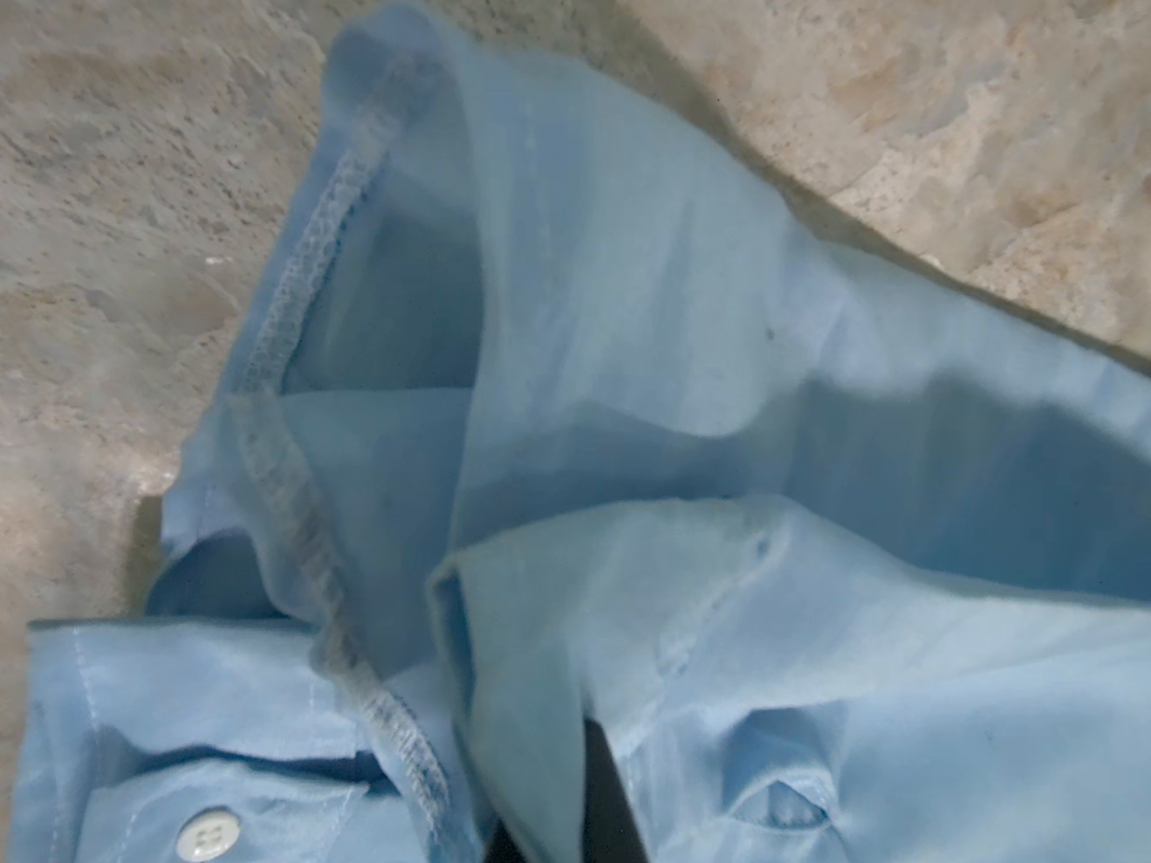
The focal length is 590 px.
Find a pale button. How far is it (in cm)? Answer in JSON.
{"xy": [210, 833], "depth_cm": 11.8}
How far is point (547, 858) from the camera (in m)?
0.07
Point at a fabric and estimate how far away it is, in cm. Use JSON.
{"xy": [972, 637], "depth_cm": 14.5}
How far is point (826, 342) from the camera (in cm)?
13.5
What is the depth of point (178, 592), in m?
0.12
